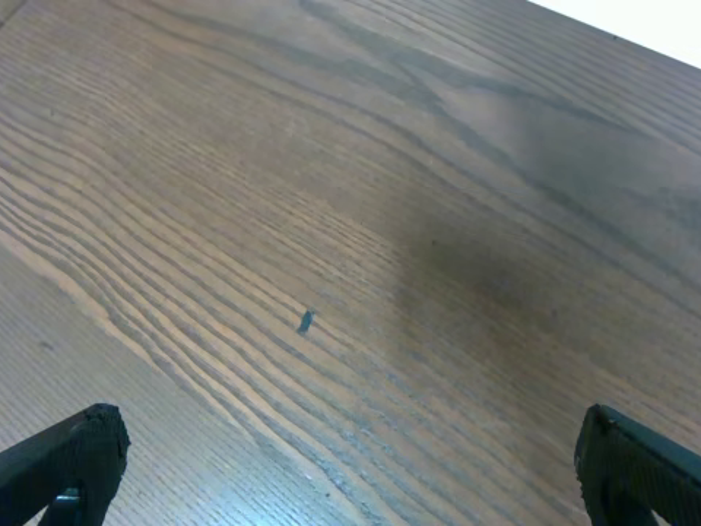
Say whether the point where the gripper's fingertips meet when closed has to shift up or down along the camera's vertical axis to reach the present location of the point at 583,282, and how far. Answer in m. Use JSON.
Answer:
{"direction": "up", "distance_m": 0.022}

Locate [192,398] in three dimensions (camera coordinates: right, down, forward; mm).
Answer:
(-94, 80, 278)

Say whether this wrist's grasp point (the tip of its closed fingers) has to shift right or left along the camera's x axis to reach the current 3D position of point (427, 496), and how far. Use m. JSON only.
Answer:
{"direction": "right", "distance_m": 0.043}

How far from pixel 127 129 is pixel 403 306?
0.24 metres

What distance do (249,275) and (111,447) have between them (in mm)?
212

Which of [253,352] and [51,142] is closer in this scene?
[253,352]

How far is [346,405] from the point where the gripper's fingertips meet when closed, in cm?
18.1

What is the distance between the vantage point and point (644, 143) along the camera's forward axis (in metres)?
0.31

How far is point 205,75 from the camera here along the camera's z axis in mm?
355

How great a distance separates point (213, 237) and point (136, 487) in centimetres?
15.5

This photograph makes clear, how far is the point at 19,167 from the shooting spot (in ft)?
1.12

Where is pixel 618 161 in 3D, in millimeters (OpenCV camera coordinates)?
(172, -65, 305)

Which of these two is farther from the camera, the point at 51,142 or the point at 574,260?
the point at 51,142

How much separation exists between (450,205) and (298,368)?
0.14m

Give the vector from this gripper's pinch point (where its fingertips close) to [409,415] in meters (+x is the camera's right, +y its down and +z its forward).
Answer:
(0.036, 0.052, 0.171)

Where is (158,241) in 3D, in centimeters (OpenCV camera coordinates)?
(-12.8, -1.4, 31.3)

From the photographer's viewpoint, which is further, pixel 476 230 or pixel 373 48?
pixel 373 48

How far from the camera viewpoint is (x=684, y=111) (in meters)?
0.31

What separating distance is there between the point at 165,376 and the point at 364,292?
13.0 cm

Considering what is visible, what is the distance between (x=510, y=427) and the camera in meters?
0.26

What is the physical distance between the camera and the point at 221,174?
32.5 cm

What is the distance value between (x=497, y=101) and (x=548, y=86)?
0.04m

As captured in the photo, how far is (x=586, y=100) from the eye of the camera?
0.32 m

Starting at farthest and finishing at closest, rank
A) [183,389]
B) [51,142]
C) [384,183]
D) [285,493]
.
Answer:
1. [51,142]
2. [384,183]
3. [183,389]
4. [285,493]

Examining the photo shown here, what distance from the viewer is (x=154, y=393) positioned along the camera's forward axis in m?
0.28

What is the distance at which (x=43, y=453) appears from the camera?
72mm

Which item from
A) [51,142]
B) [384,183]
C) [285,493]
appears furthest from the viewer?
[51,142]
